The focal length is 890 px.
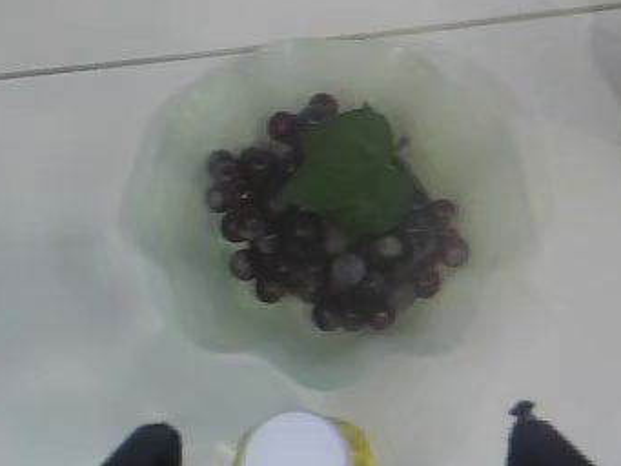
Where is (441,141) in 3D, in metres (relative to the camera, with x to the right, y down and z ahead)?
(0.080, -0.056, 0.545)

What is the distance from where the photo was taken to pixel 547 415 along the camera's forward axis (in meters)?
0.519

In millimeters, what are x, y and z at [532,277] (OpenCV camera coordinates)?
(138, 28, 552)

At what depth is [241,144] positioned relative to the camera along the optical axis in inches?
21.59

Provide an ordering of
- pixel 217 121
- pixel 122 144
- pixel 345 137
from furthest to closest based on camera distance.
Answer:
pixel 122 144 > pixel 217 121 > pixel 345 137

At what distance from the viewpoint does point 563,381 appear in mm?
526

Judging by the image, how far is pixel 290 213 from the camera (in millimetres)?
508

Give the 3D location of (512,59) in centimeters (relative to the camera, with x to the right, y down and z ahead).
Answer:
(13.8, -11.9, 61.5)

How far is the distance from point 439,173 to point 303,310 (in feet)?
0.380

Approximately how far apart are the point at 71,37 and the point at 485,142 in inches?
11.56

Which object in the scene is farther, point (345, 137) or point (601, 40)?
point (601, 40)

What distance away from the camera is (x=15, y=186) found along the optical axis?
58.5 cm

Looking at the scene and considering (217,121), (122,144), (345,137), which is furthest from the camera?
(122,144)

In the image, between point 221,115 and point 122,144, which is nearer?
point 221,115

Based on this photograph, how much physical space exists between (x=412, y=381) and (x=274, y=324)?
8.9 centimetres

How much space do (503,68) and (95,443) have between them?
0.359 meters

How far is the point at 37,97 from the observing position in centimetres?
61.1

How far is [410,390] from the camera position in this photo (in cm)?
52.6

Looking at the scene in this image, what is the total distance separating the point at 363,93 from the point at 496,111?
0.102 meters

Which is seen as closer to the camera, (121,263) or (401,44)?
(121,263)

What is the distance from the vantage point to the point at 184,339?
0.542m

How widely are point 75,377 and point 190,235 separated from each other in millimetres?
109

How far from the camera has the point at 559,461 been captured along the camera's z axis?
0.340 ft
